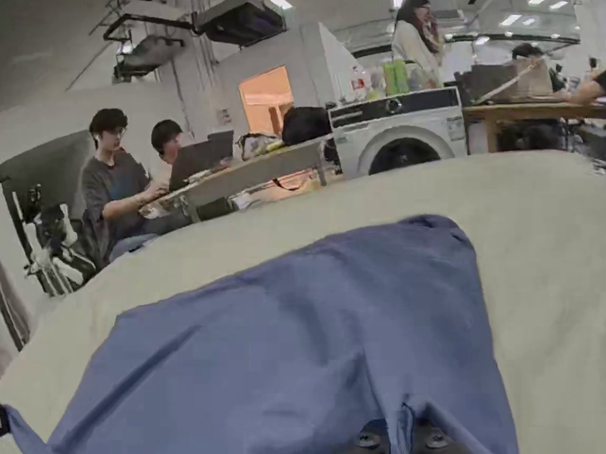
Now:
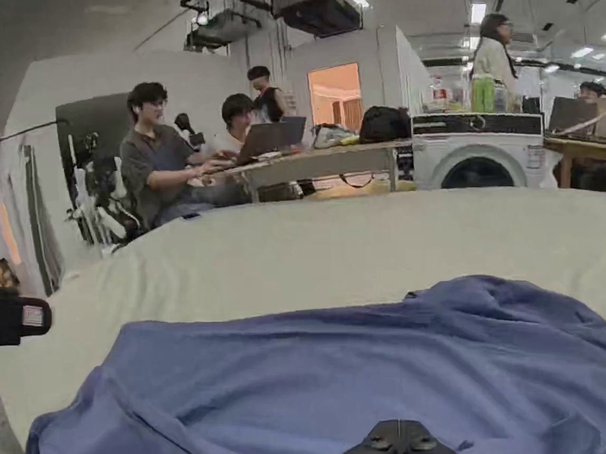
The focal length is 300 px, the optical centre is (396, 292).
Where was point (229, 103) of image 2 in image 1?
[157, 131]
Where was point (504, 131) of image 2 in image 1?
[421, 108]
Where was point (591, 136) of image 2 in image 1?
[512, 98]
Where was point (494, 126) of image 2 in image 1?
[411, 106]
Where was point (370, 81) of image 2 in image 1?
[300, 81]
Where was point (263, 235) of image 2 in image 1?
[194, 254]
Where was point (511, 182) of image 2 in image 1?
[437, 156]
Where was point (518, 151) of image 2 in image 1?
[437, 125]
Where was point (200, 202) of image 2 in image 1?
[144, 234]
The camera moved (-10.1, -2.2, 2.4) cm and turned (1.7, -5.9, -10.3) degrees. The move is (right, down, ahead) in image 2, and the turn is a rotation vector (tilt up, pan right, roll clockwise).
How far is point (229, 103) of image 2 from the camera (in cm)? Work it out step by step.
In image 1: (157, 131)
Lens distortion: too large to triangulate
Estimated depth ≈ 144.6 cm
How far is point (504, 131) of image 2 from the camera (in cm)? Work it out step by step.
In image 1: (421, 108)
Lens distortion: too large to triangulate
Estimated depth ≈ 113.2 cm
